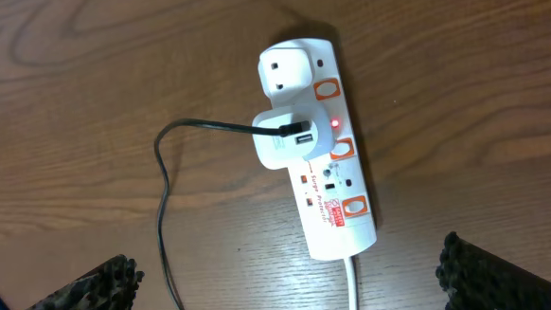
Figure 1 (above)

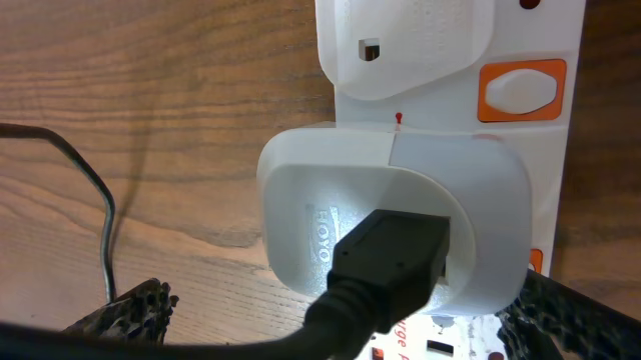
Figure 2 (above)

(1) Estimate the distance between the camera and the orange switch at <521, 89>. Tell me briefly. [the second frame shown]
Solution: Roughly 0.085 m.
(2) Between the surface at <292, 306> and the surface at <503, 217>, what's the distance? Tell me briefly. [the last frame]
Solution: Roughly 0.132 m.
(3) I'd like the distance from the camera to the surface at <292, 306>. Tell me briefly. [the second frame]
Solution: I'd say 0.172 m.
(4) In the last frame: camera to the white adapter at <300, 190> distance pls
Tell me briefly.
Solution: It's about 0.082 m away.
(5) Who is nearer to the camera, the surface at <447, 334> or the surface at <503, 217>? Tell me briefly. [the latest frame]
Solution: It looks like the surface at <503, 217> is nearer.
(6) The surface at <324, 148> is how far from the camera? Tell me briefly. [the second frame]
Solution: 0.079 m or so.
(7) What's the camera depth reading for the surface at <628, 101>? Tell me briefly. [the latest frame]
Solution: Roughly 0.096 m from the viewpoint.
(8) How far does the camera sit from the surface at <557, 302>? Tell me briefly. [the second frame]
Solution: Maybe 0.069 m.
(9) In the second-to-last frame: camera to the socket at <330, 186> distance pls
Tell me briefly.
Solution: Roughly 0.281 m from the viewpoint.
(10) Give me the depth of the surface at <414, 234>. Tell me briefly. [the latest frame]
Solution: The camera is 0.059 m from the surface at <414, 234>.
